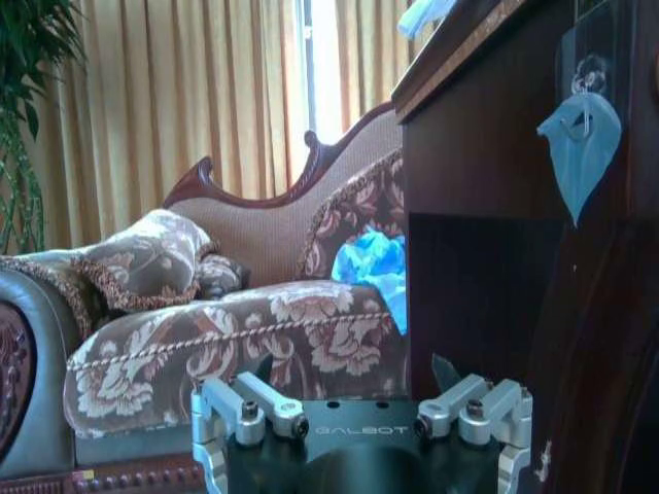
The depth of the spot at pixel x=159, y=168 is 215 centimeters.
Given the spot at pixel x=367, y=201 and the spot at pixel x=257, y=77, the farther one from the lens is the spot at pixel x=257, y=77.
As the crow flies, the spot at pixel x=278, y=93 to the spot at pixel x=159, y=168 is 86 centimeters.
From the viewpoint of this photo, the spot at pixel x=237, y=165 is 221 centimeters away.
Of the two, the spot at pixel x=290, y=364 and the spot at pixel x=184, y=129, the farther is the spot at pixel x=184, y=129.
The direct distance between the spot at pixel x=237, y=165 and the spot at pixel x=184, y=129 works out to 39 centimeters.
